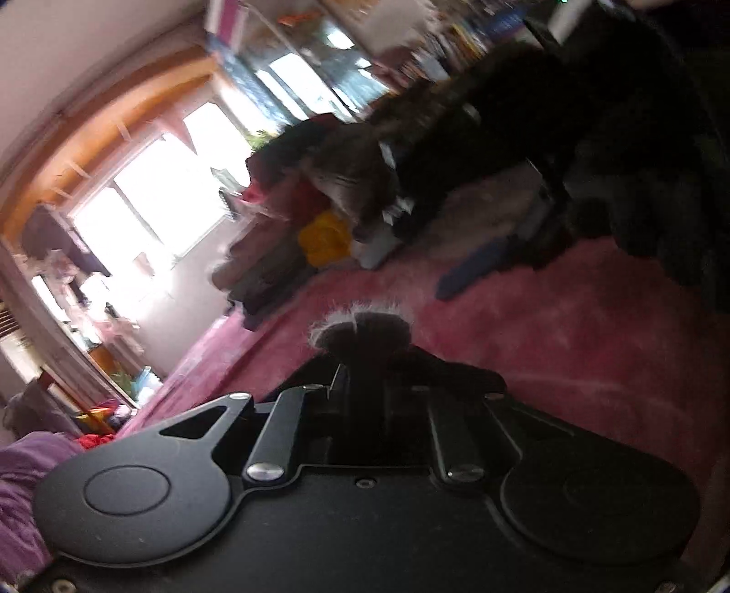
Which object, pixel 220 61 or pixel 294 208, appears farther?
pixel 220 61

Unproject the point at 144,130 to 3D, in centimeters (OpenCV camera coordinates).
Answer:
(-234.4, -176.0, 269.8)

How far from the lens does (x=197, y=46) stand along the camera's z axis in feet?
6.290

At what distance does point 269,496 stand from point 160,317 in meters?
3.649

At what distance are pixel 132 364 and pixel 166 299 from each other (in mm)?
783

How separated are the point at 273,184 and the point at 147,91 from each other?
2581 mm

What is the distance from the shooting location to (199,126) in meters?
3.050

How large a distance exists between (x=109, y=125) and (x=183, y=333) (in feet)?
7.310

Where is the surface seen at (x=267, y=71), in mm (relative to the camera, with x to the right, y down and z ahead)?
(-648, -1480, 1803)

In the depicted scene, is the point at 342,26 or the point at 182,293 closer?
the point at 342,26

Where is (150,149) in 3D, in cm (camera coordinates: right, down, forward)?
(-230.7, -157.5, 283.7)

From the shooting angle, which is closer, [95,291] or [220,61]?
[220,61]

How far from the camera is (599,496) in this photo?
45mm

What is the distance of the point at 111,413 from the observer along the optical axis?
4.173 ft

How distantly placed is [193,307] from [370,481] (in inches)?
142.03

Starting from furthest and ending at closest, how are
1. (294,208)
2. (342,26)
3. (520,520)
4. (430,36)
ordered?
(342,26) > (430,36) > (294,208) > (520,520)

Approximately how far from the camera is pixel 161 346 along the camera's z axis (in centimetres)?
302.8

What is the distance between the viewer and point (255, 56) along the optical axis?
1727mm

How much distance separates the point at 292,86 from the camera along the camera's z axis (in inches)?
71.76

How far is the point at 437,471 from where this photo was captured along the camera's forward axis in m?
0.061

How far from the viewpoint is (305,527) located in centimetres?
4.7

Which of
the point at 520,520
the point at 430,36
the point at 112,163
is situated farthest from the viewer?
the point at 112,163

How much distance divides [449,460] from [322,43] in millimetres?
2026
